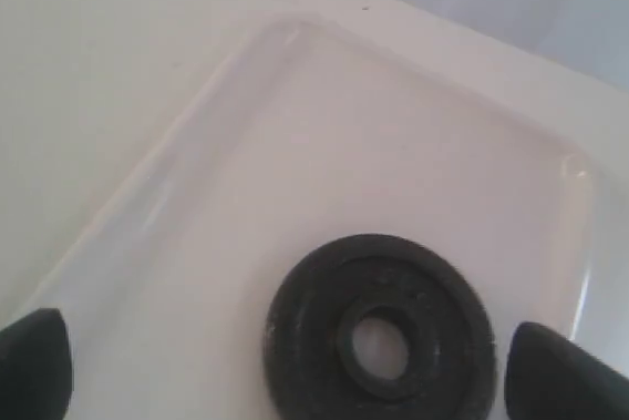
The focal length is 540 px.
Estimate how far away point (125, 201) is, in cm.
23.7
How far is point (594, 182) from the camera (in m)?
0.29
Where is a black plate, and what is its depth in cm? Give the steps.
Pixel: (442, 360)
Endpoints: (265, 346), (494, 370)
Size in pixels = √((494 - 265)² + (370 - 346)²) = 230 px
True size ≈ 8.9 cm
Depth = focal length × true size / size in pixels = 540 × 8.9 / 230 = 20.9 cm
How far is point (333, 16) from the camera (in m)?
0.32
